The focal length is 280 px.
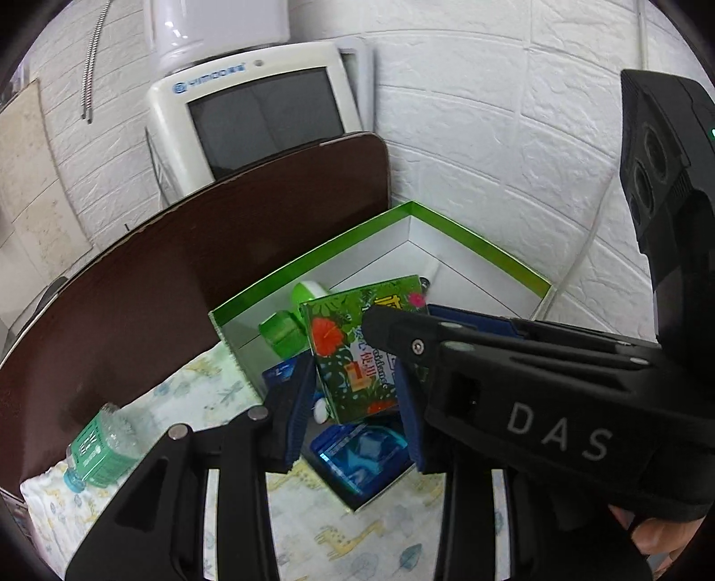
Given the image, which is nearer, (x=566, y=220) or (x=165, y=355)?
(x=566, y=220)

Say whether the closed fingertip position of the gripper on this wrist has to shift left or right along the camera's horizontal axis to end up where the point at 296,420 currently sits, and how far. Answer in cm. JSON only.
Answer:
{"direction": "left", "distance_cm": 1.9}

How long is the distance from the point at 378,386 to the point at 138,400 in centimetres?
27.2

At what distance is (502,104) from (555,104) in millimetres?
51

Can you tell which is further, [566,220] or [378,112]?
[378,112]

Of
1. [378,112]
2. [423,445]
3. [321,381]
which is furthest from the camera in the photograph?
[378,112]

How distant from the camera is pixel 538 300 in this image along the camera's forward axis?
0.25 metres

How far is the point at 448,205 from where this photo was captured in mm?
295

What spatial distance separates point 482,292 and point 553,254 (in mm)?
107

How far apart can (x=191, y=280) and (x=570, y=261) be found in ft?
1.15

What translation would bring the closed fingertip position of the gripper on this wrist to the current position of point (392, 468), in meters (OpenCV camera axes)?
(0.021, 0.078, 0.017)

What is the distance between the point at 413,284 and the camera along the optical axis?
0.12 metres

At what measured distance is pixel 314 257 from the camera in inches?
10.88

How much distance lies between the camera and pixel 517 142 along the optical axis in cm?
19.0

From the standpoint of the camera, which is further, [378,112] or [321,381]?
[378,112]

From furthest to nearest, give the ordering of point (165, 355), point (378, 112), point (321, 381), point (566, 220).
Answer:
1. point (378, 112)
2. point (165, 355)
3. point (566, 220)
4. point (321, 381)

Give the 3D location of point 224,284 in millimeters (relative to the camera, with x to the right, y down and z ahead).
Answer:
(-124, -7, 232)

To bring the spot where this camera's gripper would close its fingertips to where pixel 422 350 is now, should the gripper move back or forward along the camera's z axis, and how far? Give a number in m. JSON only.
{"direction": "back", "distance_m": 0.057}

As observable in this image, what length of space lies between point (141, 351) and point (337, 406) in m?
0.21

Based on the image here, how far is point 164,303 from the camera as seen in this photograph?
0.635 ft

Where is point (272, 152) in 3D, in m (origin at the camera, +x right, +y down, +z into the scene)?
(-0.085, -0.138, 0.235)

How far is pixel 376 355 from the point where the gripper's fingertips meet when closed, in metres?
0.02

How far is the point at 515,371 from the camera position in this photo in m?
0.04

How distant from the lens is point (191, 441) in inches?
2.34

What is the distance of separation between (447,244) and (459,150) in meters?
0.12

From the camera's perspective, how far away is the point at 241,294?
9.31 inches

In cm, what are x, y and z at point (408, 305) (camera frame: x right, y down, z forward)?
(2.2, 0.5, 11.8)
